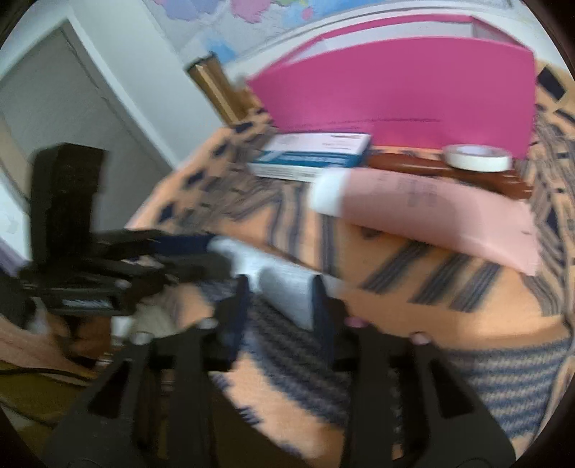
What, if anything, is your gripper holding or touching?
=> Apparently a pale silvery-white object
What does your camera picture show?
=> It shows a black gripper at a pale silvery-white object on a patterned tan surface, with pink, brown and blue-and-white items behind it.
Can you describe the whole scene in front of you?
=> My black gripper is over a tan surface with a dark striped pattern, with a pale silvery-white object at its fingers. Beyond it are a rounded pink object, a brown object with a white round part, and a small blue and white item. A bright pink box-like object sits at the back, and a smooth grey surface is on the left.
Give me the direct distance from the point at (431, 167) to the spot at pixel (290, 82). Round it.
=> 6 inches
